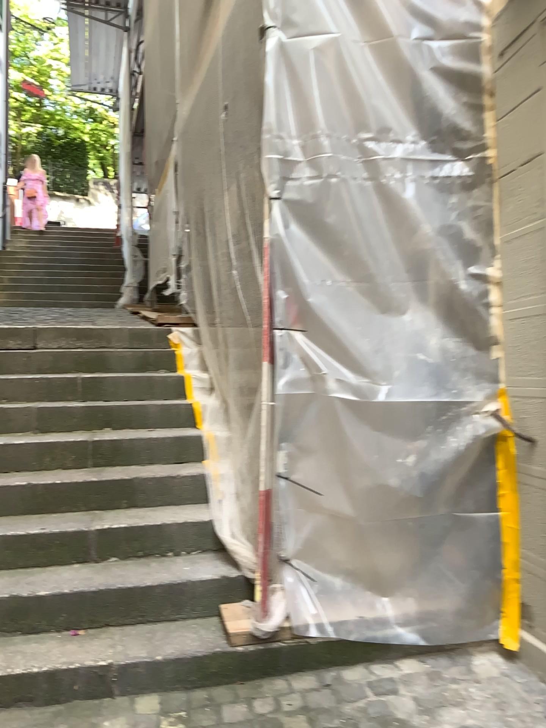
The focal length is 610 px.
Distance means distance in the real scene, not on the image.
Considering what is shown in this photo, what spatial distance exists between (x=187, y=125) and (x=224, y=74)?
1318 mm

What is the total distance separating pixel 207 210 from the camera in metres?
3.75

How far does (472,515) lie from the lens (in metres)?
2.41

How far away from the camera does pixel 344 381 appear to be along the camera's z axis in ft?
7.89

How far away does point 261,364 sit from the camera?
101 inches

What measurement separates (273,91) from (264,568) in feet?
6.27

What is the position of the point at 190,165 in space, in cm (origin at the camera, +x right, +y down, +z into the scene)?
(-59, -140, 432)

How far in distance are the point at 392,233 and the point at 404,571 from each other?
1354 millimetres

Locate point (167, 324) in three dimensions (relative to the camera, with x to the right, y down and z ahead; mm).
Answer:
(-836, -296, 4789)

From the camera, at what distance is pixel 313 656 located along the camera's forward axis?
2301 mm

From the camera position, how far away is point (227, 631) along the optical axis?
7.62 feet

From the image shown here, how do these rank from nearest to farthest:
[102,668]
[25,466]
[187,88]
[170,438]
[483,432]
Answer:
1. [102,668]
2. [483,432]
3. [25,466]
4. [170,438]
5. [187,88]

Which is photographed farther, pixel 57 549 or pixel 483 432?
pixel 57 549

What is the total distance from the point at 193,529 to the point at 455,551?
121cm

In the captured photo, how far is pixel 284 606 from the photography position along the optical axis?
7.60ft

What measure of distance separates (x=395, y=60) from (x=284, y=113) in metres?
0.50

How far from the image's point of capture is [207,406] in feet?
12.3

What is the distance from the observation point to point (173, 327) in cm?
473

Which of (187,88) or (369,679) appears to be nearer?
(369,679)

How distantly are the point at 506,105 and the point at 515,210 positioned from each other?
403 millimetres

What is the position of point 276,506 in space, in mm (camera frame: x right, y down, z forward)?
(7, 574, 2422)

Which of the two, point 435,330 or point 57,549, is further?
point 57,549

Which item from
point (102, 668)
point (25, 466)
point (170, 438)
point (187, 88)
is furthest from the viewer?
point (187, 88)
